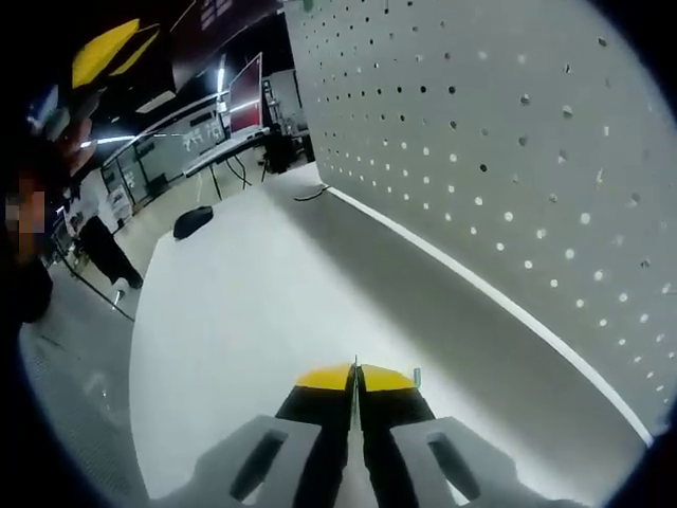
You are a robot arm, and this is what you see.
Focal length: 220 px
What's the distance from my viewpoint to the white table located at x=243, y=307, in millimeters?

198

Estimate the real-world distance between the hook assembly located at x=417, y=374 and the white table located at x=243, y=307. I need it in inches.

6.5

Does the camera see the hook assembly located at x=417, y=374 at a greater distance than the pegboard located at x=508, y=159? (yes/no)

yes

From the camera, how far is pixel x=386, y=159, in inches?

8.0

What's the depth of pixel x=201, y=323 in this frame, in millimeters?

188

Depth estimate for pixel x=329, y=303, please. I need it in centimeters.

18.9

